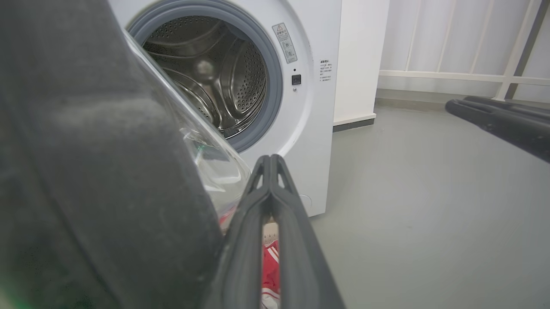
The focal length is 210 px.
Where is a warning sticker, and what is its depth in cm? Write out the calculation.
Position in the image: (284, 43)
Edges: (277, 24), (293, 61)
Apparent size = sqrt((293 - 277)^2 + (61 - 24)^2) = 40 px
Real size ≈ 8.2 cm
Depth = focal length * real size / apparent size = 210 * 8.2 / 40 = 43.0 cm
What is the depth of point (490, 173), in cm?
87.1
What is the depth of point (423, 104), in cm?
155.6
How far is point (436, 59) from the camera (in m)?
1.477
